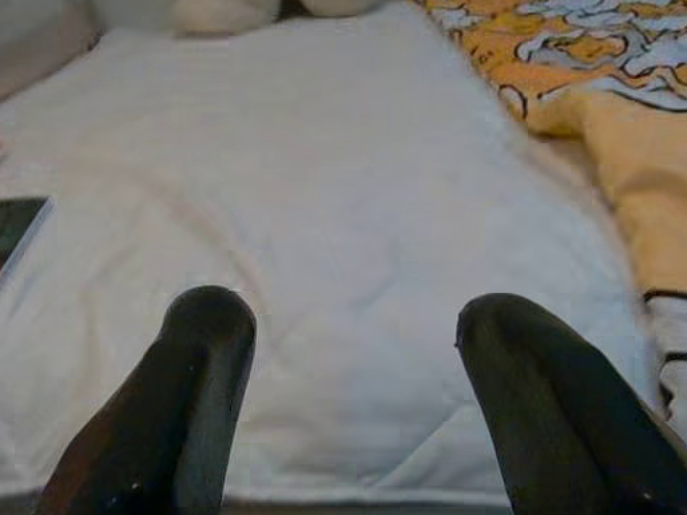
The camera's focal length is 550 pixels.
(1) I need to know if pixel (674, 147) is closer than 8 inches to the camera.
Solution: No
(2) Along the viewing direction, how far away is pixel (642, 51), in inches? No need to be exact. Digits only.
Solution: 28
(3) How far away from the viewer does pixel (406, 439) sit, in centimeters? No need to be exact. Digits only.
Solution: 33
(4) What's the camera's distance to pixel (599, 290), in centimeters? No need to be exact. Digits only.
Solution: 38
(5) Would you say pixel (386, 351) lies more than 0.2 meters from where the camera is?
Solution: Yes
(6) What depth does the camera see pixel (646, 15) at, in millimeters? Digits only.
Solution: 871
